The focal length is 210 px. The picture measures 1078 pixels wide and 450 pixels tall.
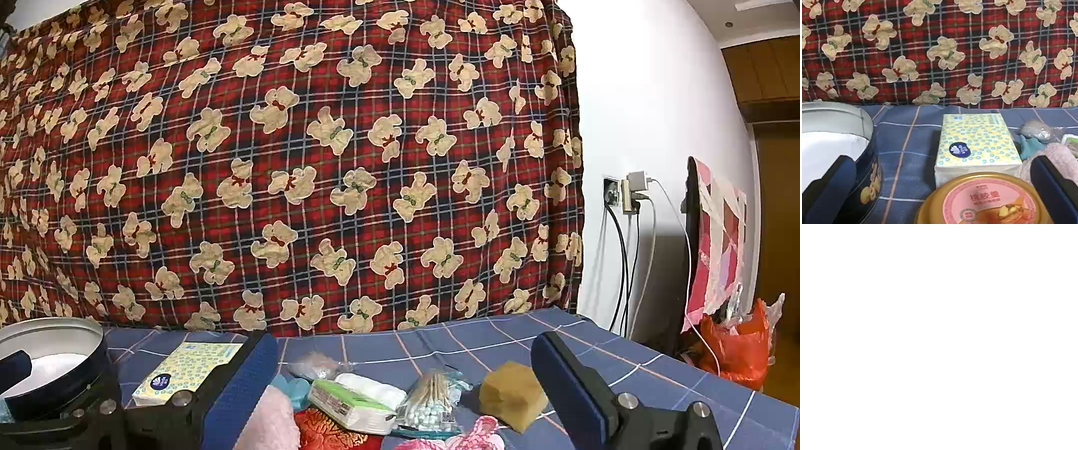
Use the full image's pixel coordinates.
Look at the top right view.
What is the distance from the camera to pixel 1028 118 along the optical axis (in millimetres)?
425

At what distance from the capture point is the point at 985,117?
30.4 cm

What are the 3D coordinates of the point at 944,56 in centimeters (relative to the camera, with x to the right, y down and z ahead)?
(0.8, -11.4, 42.5)

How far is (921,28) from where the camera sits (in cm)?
39.6

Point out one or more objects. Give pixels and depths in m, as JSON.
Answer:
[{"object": "pink fluffy cloth", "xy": [1061, 157], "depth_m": 0.198}]

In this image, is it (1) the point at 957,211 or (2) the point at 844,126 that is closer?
(1) the point at 957,211

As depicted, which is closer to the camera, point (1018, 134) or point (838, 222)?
point (838, 222)

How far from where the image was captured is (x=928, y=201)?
164mm

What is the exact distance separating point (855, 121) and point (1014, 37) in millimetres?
357

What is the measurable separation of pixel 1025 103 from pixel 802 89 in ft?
1.892

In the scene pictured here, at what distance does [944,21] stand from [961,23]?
0.036 m

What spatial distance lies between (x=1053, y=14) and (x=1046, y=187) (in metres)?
0.448

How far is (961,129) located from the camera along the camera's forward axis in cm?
27.2

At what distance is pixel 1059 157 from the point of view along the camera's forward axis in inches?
7.85

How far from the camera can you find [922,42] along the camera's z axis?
41.0cm

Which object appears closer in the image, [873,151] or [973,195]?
[973,195]

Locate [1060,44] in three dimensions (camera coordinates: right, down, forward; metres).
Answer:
(0.289, -0.157, 0.423)

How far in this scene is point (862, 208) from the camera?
0.191m
